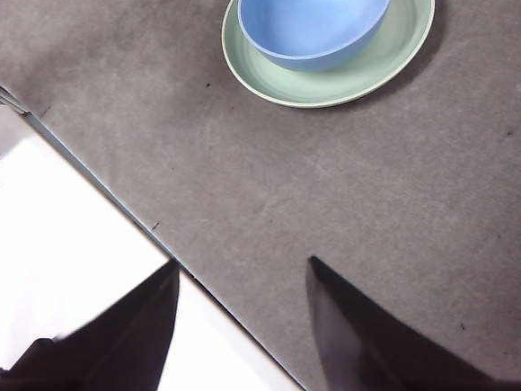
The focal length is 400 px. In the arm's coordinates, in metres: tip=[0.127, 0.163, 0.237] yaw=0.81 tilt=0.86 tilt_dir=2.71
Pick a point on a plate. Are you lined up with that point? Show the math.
Plate: at (342, 80)
Going straight down, the gripper lands at: (341, 326)
Gap right in the image ≈ 0.024 m
Gap up in the image ≈ 0.216 m
Image right, in the arm's axes = (cos(yaw), sin(yaw)) = (cos(0.81), sin(0.81)) = (0.689, 0.724)
Image up, in the arm's axes = (-sin(yaw), cos(yaw)) = (-0.724, 0.689)
Move = gap right × image right + gap up × image up = 0.024 × (0.689, 0.724) + 0.216 × (-0.724, 0.689) = (-0.140, 0.166) m
Target = tip + move = (0.127, 0.163) + (-0.140, 0.166) = (-0.013, 0.329) m
Length of the move = √((-0.140)² + 0.166²) = 0.217 m
Lined up (within 0.02 m)? 0.217 ≥ 0.02, so no
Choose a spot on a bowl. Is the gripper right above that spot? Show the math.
Bowl: at (316, 8)
Going straight down, the gripper lands at: (341, 326)
Gap right in the image ≈ 0.007 m (measured parallel to the ground, though from here the point appears left of the landing spot)
Gap up in the image ≈ 0.300 m
Image right, in the arm's axes = (cos(yaw), sin(yaw)) = (cos(0.81), sin(0.81)) = (0.689, 0.724)
Image up, in the arm's axes = (-sin(yaw), cos(yaw)) = (-0.724, 0.689)
Move = gap right × image right + gap up × image up = 0.007 × (0.689, 0.724) + 0.300 × (-0.724, 0.689) = (-0.212, 0.212) m
Target = tip + move = (0.127, 0.163) + (-0.212, 0.212) = (-0.085, 0.375) m
Length of the move = √((-0.212)² + 0.212²) = 0.300 m
Lined up (within 0.02 m)? 0.300 ≥ 0.02, so no
